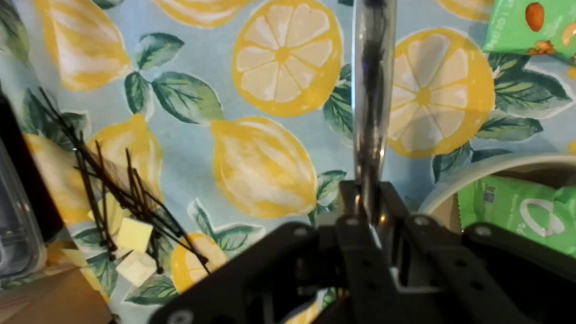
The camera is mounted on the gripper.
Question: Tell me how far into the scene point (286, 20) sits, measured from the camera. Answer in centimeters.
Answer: 24.1 centimeters.

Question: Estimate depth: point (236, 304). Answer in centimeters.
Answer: 9.0 centimeters.

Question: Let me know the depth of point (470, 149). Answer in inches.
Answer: 9.3 inches.

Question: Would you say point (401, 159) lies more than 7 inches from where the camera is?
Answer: Yes.

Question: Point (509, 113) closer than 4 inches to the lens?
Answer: No.

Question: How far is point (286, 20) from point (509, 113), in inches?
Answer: 6.0 inches.

